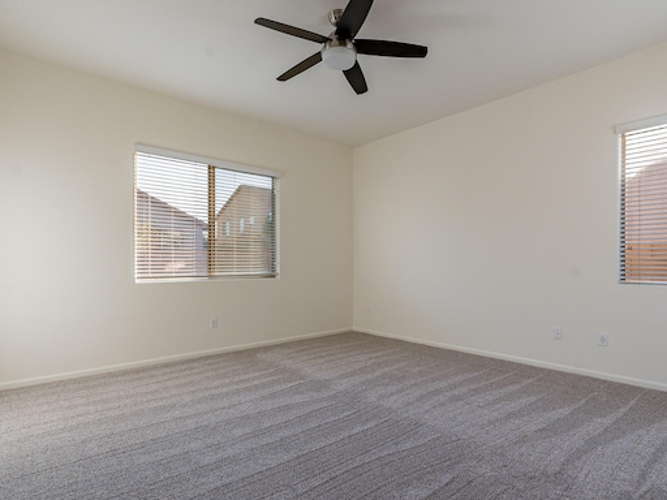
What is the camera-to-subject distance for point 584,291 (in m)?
3.43

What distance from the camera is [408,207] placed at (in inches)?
200

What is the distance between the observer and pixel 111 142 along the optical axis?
148 inches

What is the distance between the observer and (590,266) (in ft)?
11.1

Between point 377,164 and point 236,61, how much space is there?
265 centimetres

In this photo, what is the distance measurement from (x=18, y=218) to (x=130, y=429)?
218 cm

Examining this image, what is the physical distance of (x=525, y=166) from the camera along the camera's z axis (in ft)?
12.7

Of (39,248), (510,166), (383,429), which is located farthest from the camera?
(510,166)

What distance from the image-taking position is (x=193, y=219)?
14.3 ft

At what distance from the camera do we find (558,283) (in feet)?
11.8

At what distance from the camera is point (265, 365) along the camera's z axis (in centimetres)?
388

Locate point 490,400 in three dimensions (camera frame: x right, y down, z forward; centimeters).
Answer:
(123, 117, 281)

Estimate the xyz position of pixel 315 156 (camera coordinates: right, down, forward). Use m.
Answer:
(-0.25, -1.35, 5.42)

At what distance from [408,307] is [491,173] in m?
2.02

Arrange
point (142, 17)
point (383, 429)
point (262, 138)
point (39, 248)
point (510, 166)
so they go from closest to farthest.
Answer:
point (383, 429) < point (142, 17) < point (39, 248) < point (510, 166) < point (262, 138)

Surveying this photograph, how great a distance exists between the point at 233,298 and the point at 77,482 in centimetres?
277

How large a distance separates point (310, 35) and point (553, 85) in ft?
8.63

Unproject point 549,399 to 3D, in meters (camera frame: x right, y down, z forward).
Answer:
(1.70, 1.17, 2.82)

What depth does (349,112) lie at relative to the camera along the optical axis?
448 centimetres

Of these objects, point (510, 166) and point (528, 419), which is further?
point (510, 166)

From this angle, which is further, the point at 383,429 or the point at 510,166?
the point at 510,166

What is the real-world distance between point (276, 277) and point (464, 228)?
2.48 meters

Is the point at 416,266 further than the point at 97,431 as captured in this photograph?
Yes
